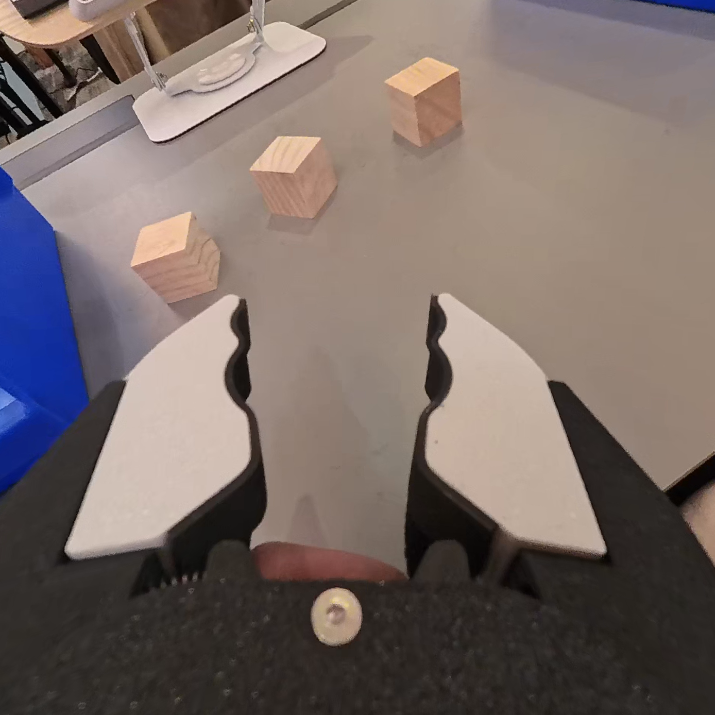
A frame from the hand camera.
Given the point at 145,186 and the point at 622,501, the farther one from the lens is the point at 145,186.
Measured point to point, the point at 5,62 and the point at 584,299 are 273.6cm apart.
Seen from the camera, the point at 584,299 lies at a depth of 20.4cm.
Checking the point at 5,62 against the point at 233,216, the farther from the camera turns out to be the point at 5,62.
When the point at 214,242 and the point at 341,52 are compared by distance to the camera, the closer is the point at 214,242.
